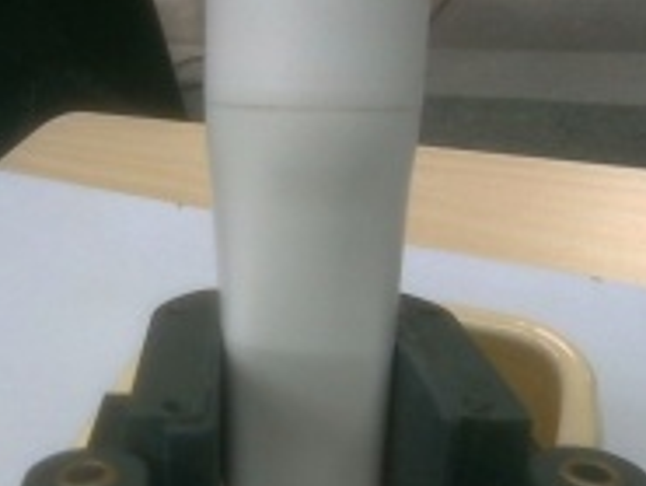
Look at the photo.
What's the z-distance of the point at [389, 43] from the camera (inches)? 3.1
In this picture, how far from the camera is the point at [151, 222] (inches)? 15.0
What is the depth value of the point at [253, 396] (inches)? 3.4
